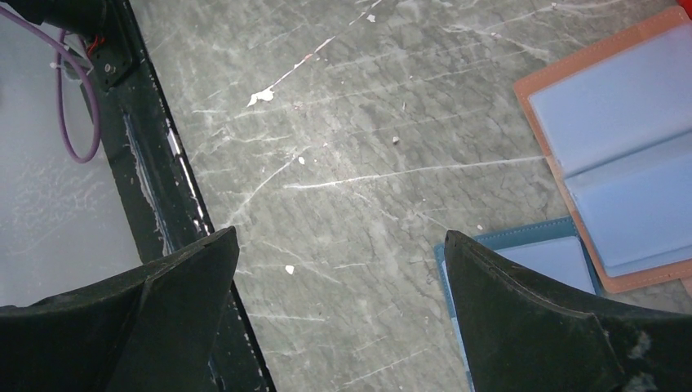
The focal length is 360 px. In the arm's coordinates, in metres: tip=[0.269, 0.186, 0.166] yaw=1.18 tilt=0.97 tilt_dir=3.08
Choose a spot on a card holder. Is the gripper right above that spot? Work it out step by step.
Card holder: pixel (606, 102)
Going straight down, the gripper lands at: (427, 222)
Offset right in the picture ≈ 0.122 m
Offset up in the picture ≈ 0.080 m
Picture right, in the arm's axes = (cos(yaw), sin(yaw)) = (cos(1.18), sin(1.18)) = (0.381, 0.925)
Picture up, in the arm's axes = (-sin(yaw), cos(yaw)) = (-0.925, 0.381)
Move = offset right × picture right + offset up × picture up = 0.122 × (0.381, 0.925) + 0.080 × (-0.925, 0.381) = (-0.028, 0.143) m
Goal = tip + move = (0.269, 0.186) + (-0.028, 0.143) = (0.241, 0.329) m
Distance to move = √((-0.028)² + 0.143²) = 0.146 m
Lined up (within 0.02 m)? 0.146 ≥ 0.02, so no
